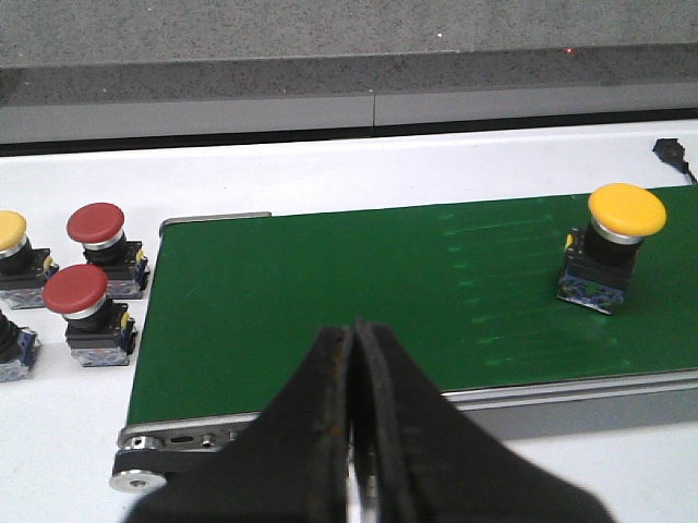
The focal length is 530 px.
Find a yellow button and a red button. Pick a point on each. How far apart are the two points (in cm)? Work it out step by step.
Yellow button: pixel (624, 207), depth ≈ 29.6 cm
Red button: pixel (95, 222), depth ≈ 37.4 cm
Gap in the image plane ≈ 32.7 cm
Depth gap = 37.4 - 29.6 = 7.8 cm
Total distance = sqrt(gap in the image plane^2 + depth gap^2) = sqrt(32.7^2 + 7.8^2) = 33.6 cm
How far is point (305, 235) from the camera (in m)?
0.38
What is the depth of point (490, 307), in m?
0.33
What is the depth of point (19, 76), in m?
0.49
